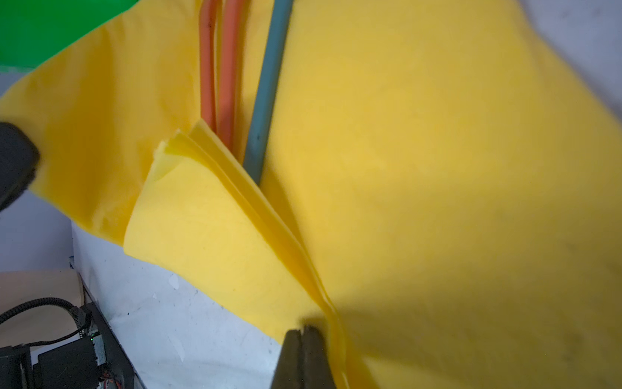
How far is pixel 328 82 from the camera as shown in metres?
0.08

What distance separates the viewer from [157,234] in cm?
11.1

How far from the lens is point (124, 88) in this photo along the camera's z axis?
0.394 ft

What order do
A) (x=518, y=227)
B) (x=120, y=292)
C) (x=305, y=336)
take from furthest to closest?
(x=120, y=292), (x=305, y=336), (x=518, y=227)

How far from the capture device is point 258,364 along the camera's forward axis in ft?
0.40

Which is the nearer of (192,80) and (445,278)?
(445,278)

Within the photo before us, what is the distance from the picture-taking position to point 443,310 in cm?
6.8

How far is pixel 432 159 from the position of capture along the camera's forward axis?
6.6 centimetres

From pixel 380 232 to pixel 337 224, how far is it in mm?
15

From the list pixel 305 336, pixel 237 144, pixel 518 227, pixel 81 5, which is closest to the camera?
pixel 518 227

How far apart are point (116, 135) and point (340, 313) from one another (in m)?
0.13

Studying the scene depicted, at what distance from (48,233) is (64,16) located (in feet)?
1.75

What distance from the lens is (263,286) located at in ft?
0.32

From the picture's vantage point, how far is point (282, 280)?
94 mm

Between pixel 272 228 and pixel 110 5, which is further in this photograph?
pixel 110 5

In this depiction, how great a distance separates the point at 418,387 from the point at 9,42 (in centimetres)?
28.4

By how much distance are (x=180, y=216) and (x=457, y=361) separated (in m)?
0.10

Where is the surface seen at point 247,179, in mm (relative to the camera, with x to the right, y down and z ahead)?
(-24, -5, 95)

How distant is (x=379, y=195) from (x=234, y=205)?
51 mm

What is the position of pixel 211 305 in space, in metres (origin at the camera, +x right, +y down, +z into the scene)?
(-0.059, 0.061, 0.147)

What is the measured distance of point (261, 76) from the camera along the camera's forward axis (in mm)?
98

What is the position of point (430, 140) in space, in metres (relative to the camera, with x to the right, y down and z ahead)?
(0.030, -0.013, 0.066)

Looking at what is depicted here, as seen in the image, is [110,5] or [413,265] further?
[110,5]
